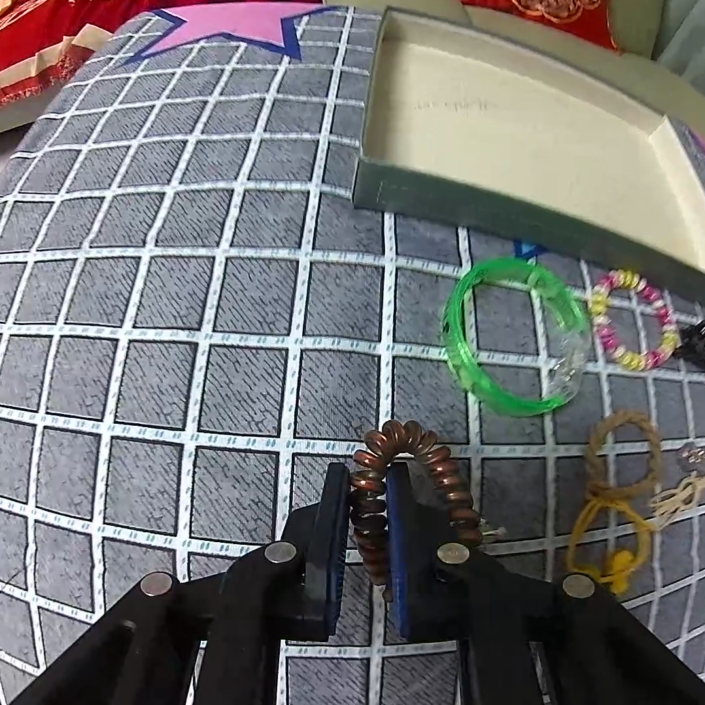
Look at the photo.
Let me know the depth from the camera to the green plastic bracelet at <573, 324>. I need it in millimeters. 190 millimetres
